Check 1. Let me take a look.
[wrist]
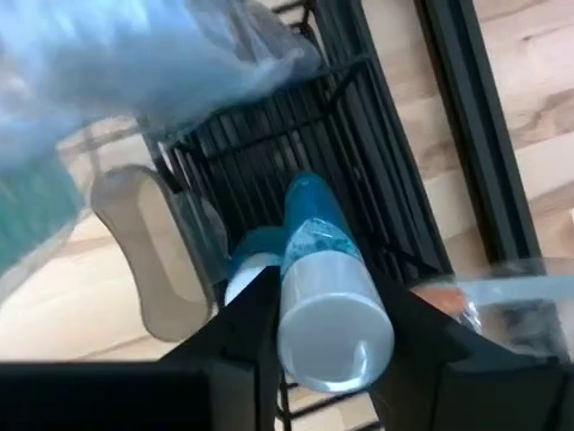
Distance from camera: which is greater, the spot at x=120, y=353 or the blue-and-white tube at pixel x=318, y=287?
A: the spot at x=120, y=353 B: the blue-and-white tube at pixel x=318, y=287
A: the spot at x=120, y=353
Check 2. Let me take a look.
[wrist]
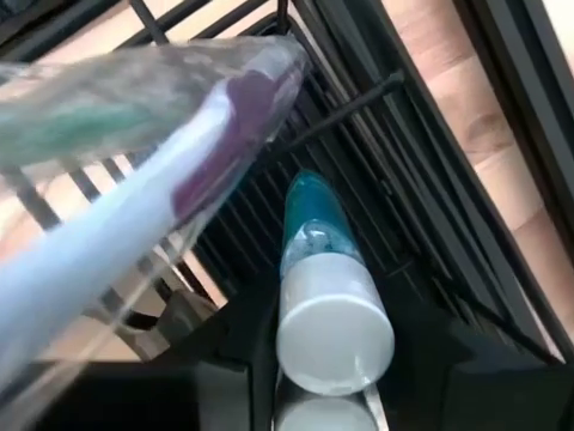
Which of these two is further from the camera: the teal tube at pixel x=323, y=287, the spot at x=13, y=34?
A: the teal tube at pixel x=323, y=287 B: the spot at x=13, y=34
B: the spot at x=13, y=34
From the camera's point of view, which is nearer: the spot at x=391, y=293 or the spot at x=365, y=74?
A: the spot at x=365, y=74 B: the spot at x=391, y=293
B: the spot at x=391, y=293
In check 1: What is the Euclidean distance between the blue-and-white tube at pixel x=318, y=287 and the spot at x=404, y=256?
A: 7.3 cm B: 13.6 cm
B: 13.6 cm
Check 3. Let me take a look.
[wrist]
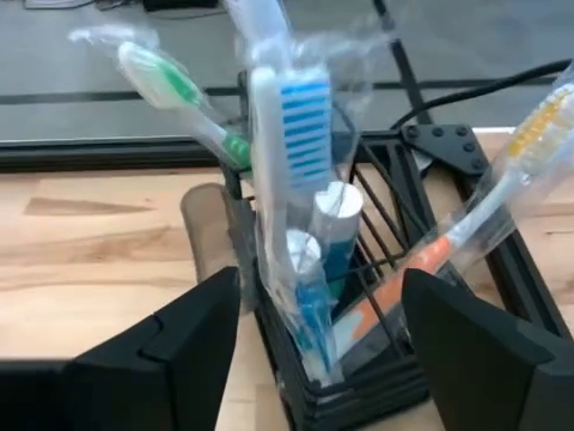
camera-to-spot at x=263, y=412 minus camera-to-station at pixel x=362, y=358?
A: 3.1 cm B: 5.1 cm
B: 5.1 cm
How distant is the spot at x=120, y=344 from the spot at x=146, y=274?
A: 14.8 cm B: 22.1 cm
B: 22.1 cm
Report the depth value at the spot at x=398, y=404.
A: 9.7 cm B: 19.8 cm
B: 19.8 cm
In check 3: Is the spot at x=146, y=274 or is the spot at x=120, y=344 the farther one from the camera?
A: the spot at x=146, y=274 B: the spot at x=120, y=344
A: the spot at x=146, y=274
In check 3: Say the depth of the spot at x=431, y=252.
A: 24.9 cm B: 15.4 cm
B: 15.4 cm
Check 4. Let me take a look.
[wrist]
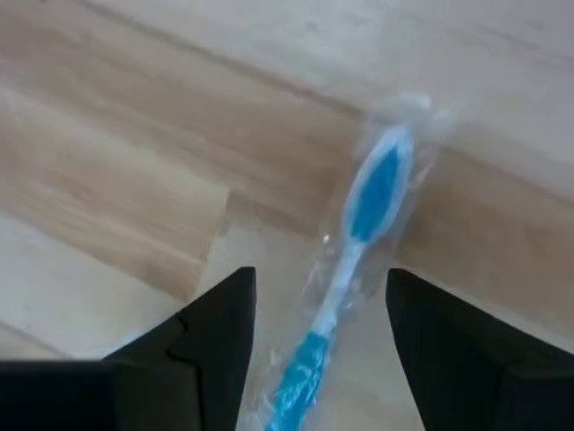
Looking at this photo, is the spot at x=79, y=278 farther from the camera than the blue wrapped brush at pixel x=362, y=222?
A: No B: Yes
B: Yes
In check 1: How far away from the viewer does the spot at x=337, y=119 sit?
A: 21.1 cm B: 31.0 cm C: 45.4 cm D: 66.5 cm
A: 21.1 cm
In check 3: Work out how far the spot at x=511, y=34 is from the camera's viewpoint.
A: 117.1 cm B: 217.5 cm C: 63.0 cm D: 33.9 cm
B: 217.5 cm
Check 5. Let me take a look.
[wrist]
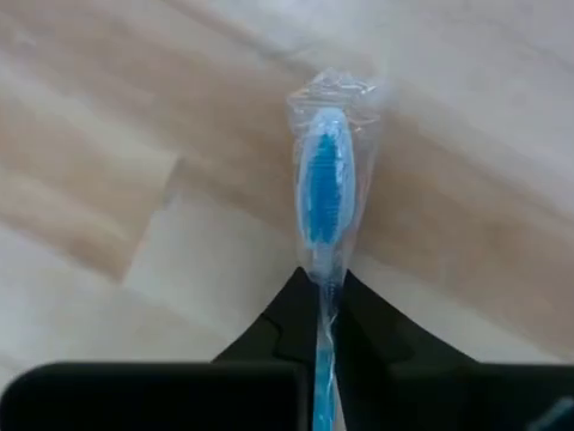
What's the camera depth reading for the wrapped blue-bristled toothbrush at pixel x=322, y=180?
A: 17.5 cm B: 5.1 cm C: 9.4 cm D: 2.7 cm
C: 9.4 cm
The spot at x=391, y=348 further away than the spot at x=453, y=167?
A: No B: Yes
A: No
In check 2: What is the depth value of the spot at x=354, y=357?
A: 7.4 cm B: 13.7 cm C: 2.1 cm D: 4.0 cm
A: 7.4 cm
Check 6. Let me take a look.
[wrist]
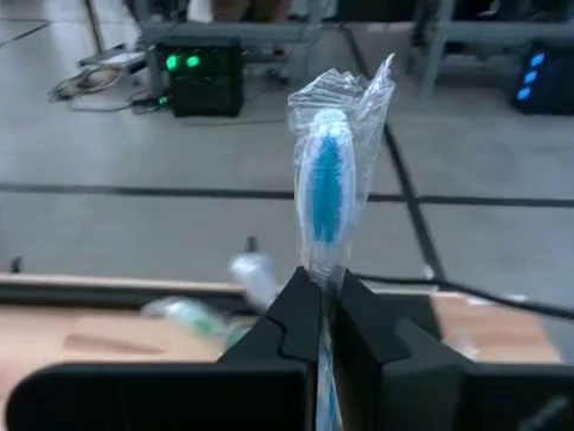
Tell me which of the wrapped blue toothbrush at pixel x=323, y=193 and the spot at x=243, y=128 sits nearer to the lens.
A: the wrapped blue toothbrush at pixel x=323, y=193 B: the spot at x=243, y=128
A: the wrapped blue toothbrush at pixel x=323, y=193
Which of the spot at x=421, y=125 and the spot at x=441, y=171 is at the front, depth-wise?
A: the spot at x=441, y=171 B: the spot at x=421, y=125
A: the spot at x=441, y=171
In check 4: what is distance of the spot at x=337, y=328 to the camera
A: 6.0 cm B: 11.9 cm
B: 11.9 cm
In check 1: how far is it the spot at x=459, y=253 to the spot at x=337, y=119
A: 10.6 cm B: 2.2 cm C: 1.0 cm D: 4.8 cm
A: 10.6 cm
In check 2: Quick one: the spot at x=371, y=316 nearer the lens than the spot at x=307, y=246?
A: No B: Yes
B: Yes
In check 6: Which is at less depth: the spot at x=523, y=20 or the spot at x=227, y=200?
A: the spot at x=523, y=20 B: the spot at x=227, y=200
B: the spot at x=227, y=200
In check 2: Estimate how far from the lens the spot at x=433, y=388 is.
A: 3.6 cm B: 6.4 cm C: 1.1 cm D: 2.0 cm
B: 6.4 cm
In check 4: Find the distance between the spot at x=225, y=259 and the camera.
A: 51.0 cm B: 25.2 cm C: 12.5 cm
C: 12.5 cm
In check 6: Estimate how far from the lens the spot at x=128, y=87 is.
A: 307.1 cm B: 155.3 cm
A: 307.1 cm
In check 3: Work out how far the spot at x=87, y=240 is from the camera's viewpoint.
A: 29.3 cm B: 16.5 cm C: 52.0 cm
A: 29.3 cm
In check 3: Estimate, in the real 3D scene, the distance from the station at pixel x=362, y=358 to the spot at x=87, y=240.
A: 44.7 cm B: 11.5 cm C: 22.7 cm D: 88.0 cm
C: 22.7 cm
